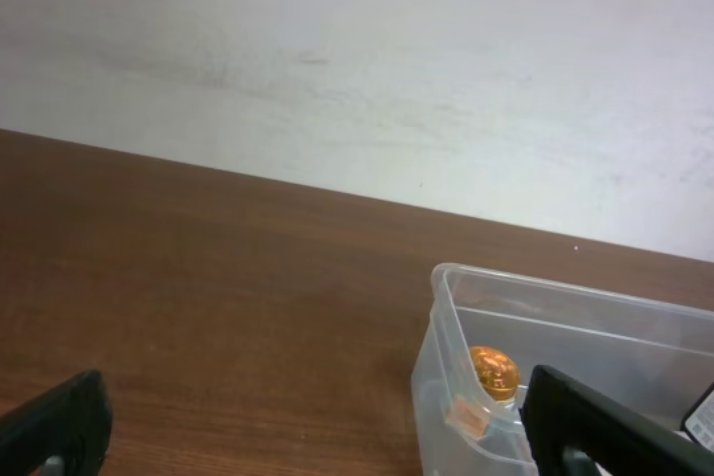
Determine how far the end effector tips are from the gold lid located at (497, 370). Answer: I'd put it at 23.3 centimeters.
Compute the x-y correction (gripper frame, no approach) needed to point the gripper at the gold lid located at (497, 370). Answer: It's 11.8 centimeters to the right and 13.4 centimeters down.
